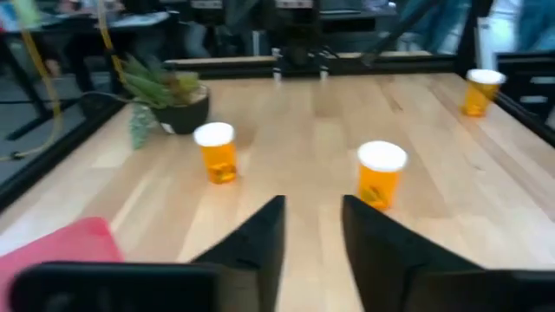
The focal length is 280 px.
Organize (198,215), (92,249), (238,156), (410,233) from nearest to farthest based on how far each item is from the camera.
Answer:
1. (410,233)
2. (92,249)
3. (198,215)
4. (238,156)

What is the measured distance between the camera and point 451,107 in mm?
492

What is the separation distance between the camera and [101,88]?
2.583 m

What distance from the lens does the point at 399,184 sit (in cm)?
33.8

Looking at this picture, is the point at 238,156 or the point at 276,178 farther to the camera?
the point at 238,156

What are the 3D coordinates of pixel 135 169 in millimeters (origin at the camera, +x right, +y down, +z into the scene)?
(-202, 15, 391)

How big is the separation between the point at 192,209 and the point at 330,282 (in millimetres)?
172

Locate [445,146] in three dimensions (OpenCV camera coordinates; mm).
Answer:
(235, -19, 397)

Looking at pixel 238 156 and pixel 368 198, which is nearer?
pixel 368 198

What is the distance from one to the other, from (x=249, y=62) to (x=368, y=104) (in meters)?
0.329

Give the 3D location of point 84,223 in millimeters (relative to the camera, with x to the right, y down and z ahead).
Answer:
(-157, 51, 223)

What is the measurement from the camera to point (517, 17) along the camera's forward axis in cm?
109.3

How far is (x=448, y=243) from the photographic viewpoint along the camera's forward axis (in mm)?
266

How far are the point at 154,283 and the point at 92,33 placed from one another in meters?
2.108

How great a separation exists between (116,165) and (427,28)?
1561mm

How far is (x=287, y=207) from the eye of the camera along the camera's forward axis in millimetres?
316

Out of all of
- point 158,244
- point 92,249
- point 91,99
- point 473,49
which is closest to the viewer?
point 92,249

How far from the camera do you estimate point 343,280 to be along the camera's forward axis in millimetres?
242

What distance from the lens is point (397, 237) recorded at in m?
0.070

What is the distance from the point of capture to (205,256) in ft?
0.205

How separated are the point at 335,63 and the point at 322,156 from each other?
334 mm

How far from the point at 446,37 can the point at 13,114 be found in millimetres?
3370

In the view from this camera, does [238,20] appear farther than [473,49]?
No
